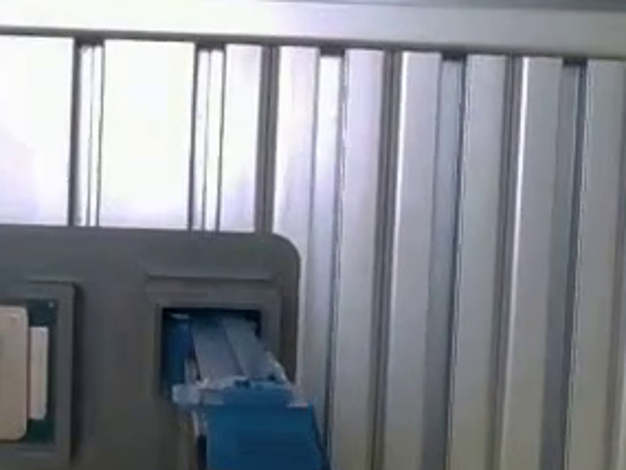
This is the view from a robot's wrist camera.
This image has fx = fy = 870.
| the point at [352, 317] depth estimate | 28.9 centimeters |
| nearer item, the point at [157, 297] vs the point at [613, 58] | The point at [157, 297] |
| the point at [528, 27] depth value | 29.4 centimeters |
| the point at [486, 192] observed depth | 29.5 centimeters |
| lens-to-point at [214, 165] distance | 28.2 centimeters |
| the point at [135, 53] distance from lens | 27.7 centimeters |
| the point at [157, 297] → the point at [486, 192] length | 11.9 centimeters |
